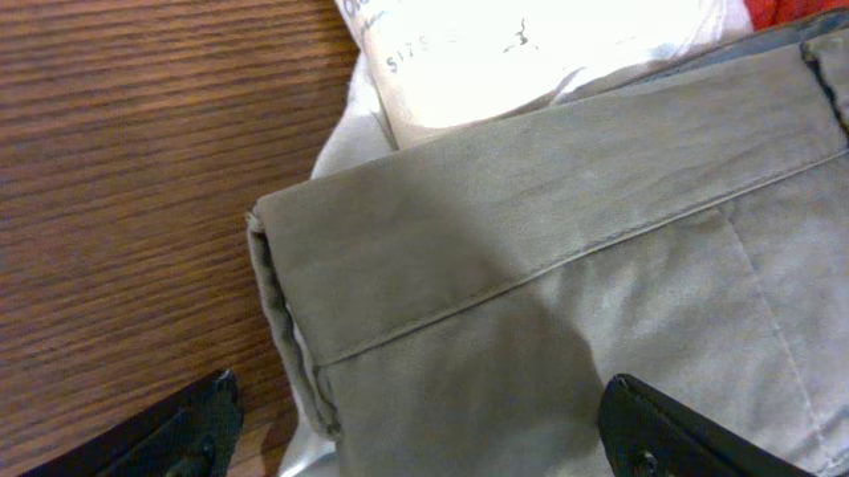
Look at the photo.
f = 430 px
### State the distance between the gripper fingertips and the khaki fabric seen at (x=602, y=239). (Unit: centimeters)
5.6

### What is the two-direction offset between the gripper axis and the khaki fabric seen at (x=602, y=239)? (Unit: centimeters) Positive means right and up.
4.4, 2.8

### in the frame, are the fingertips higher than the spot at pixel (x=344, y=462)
yes

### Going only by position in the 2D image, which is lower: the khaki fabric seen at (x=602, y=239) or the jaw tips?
the jaw tips

